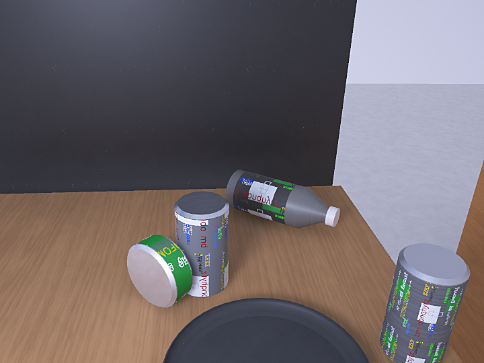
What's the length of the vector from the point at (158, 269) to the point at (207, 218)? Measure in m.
0.081 m
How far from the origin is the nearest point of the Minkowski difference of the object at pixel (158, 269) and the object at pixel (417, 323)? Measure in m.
0.221 m
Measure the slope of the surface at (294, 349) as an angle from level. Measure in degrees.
0 deg
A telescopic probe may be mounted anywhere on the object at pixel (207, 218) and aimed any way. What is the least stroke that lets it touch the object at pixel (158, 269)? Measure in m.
0.004 m
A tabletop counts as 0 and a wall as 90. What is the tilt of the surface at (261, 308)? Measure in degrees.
25 deg
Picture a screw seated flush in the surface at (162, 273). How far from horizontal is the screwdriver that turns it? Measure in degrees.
1 deg
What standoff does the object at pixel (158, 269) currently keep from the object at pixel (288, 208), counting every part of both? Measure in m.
0.199 m
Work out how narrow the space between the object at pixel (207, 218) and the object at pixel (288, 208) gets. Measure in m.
0.135 m
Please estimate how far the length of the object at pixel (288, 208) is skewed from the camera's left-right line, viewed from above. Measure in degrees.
30 deg
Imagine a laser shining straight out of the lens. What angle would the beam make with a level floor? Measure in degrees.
26 deg
